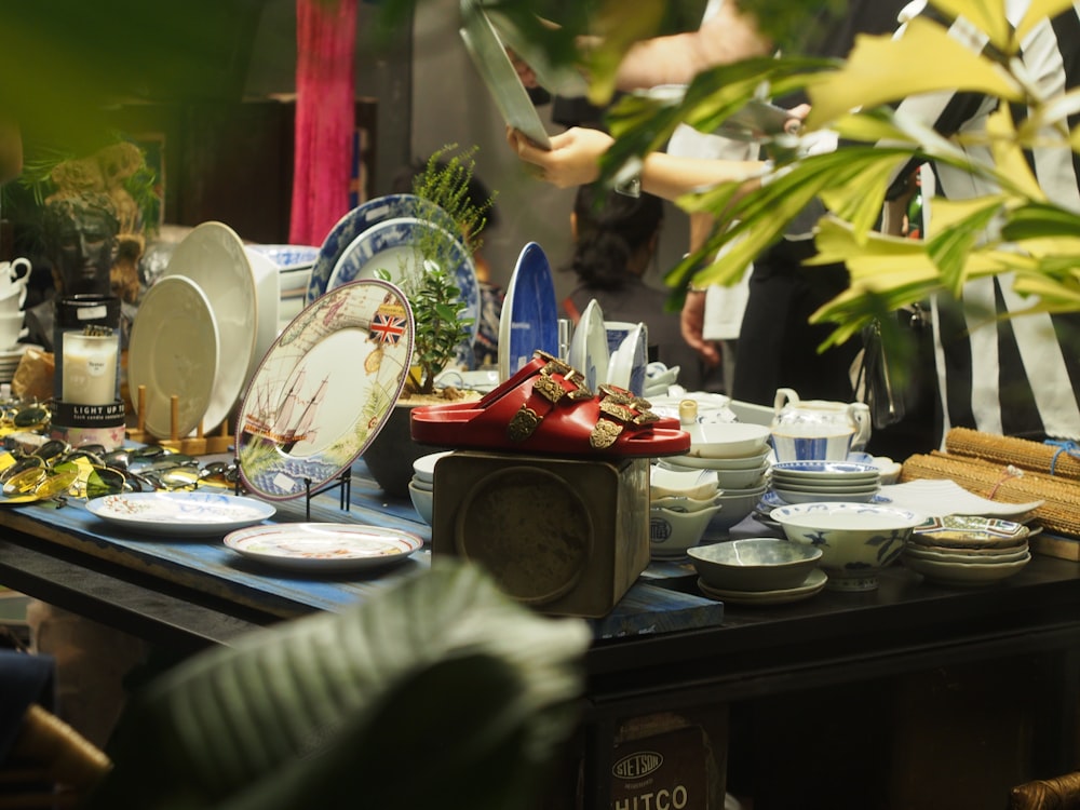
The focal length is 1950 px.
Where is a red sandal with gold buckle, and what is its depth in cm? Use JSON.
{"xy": [552, 418], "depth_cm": 176.1}
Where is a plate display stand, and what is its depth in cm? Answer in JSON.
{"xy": [315, 490], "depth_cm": 210.7}
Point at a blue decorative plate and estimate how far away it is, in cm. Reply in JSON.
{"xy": [406, 260], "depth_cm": 234.2}
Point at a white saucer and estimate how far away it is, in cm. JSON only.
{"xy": [769, 595], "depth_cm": 186.4}
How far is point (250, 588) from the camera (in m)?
1.851
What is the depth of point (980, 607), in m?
1.969
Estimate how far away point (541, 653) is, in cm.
85.5
